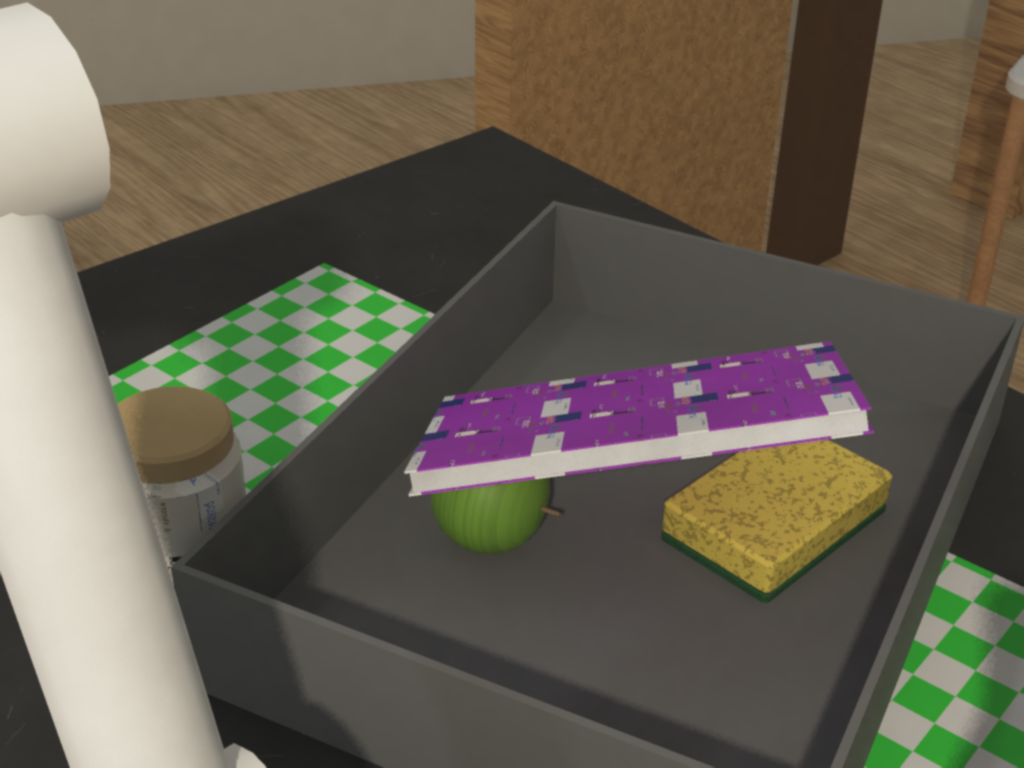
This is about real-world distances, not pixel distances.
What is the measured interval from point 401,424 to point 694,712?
0.791 ft

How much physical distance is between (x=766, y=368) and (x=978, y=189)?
206.6 centimetres

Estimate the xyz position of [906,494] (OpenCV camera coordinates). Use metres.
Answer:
(0.221, 0.062, 0.825)

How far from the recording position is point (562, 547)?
2.568ft

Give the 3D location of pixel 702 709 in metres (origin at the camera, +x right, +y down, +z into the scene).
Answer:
(0.089, 0.152, 0.689)

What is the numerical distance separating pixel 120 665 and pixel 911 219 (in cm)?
236.5

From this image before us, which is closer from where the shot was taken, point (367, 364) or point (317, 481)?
point (317, 481)

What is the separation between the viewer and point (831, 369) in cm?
71.8

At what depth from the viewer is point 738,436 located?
65.1 centimetres

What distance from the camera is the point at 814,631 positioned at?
73.3cm

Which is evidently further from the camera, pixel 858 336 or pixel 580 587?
pixel 858 336

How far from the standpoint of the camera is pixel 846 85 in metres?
2.298

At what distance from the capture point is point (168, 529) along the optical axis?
0.679 m

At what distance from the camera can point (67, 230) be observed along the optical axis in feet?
8.341

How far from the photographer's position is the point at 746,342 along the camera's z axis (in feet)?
3.074

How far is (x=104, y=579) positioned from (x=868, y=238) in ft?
7.469

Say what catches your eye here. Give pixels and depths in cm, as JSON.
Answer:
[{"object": "sponge", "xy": [775, 513], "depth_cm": 76.7}]

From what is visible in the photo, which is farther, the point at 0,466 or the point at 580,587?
the point at 580,587
